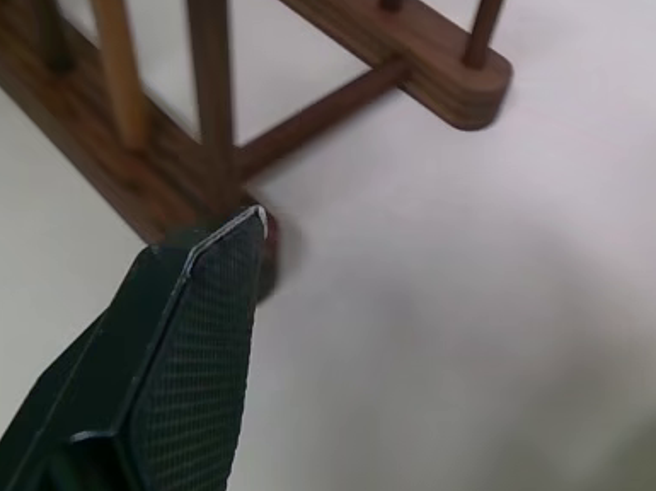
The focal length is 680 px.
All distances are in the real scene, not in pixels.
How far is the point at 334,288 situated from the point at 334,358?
0.064ft

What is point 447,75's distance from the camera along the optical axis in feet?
0.69

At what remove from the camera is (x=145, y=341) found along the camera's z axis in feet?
0.23

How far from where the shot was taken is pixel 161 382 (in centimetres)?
6.8

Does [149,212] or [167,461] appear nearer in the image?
[167,461]

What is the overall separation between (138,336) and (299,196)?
127 millimetres

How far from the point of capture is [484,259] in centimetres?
18.4

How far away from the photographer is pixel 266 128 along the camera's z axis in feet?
0.63

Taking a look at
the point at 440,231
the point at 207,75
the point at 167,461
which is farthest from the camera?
the point at 440,231

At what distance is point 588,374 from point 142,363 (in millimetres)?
129

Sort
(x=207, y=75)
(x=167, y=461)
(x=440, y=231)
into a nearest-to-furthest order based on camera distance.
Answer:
1. (x=167, y=461)
2. (x=207, y=75)
3. (x=440, y=231)

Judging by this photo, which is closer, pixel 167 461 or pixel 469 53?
pixel 167 461

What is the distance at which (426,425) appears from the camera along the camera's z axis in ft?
0.52

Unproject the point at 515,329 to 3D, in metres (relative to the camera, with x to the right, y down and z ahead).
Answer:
(0.048, 0.022, 0.171)

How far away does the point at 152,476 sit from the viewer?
0.07 m

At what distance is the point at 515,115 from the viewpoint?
22.3 centimetres

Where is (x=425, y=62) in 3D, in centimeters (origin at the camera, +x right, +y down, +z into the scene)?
(3.2, -6.0, 21.5)

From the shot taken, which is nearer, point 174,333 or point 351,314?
point 174,333

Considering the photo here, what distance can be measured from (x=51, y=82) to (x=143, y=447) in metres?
0.17

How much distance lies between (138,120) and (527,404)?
12.2 cm

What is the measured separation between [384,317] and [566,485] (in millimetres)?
57

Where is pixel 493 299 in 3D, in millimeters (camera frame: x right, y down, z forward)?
(44, 14, 177)

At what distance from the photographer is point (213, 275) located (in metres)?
0.08
